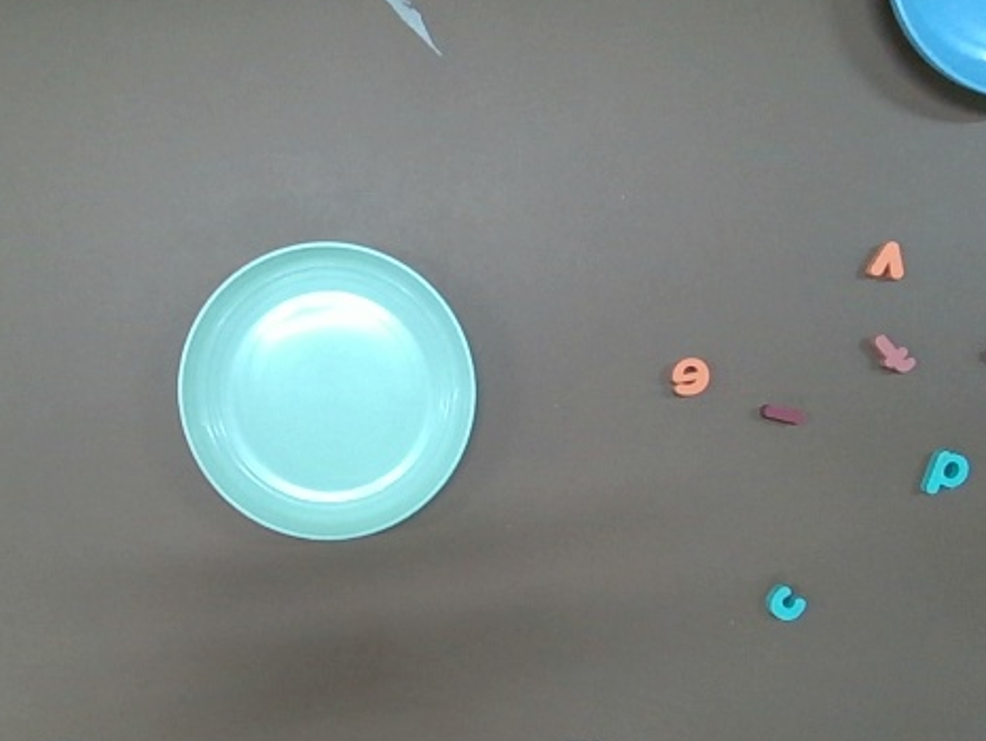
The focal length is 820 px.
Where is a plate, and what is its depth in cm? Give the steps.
Location: (329, 377)
Opposite edges: (178, 390), (475, 390)
Apparent size = 475 - 178 = 297 px
True size ≈ 19.7 cm
Depth = focal length · true size / apparent size = 820 · 19.7 / 297 = 54.4 cm
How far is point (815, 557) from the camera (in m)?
0.583
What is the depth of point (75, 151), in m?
0.551
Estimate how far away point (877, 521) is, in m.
0.580
